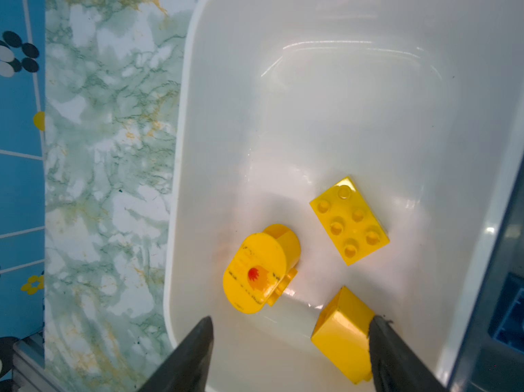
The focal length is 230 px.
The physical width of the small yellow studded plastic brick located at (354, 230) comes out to 3.1 cm.
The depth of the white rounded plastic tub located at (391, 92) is 15.1 cm.
